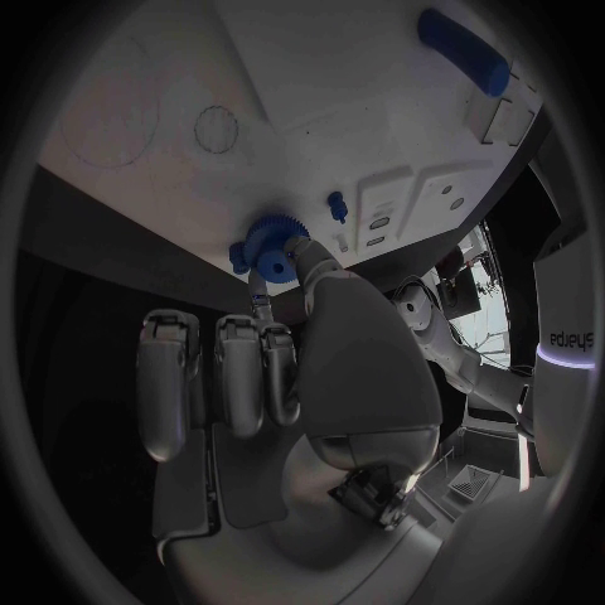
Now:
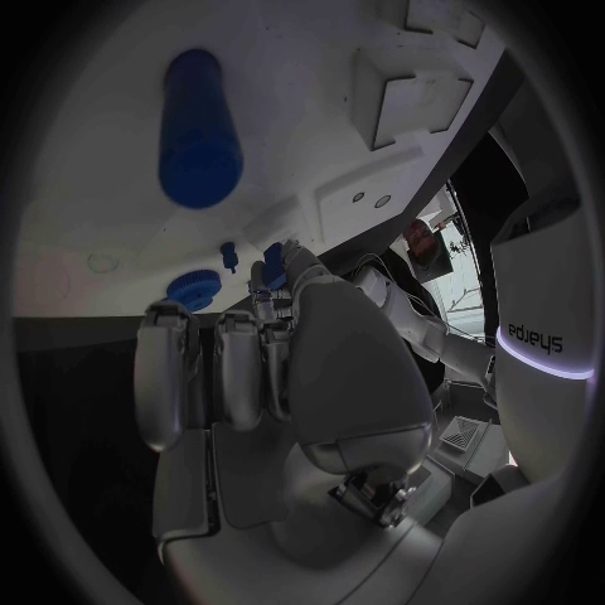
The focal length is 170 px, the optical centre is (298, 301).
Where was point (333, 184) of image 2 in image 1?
[437, 169]
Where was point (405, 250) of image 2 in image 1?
[434, 284]
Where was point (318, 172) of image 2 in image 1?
[434, 151]
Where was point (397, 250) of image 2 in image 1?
[427, 283]
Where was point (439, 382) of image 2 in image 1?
[455, 426]
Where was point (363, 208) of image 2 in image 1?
[443, 205]
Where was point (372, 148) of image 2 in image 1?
[482, 141]
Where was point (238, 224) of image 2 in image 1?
[364, 171]
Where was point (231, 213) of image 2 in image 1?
[368, 153]
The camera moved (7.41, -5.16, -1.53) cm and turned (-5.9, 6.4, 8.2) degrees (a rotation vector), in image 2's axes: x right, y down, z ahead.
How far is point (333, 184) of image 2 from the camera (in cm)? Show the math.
Match in image 1: (437, 169)
Lens distortion: too large to triangulate
Estimated depth: about 12.6 cm
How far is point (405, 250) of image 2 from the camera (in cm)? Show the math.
Match in image 1: (434, 284)
Lens distortion: too large to triangulate
Estimated depth: about 144.5 cm
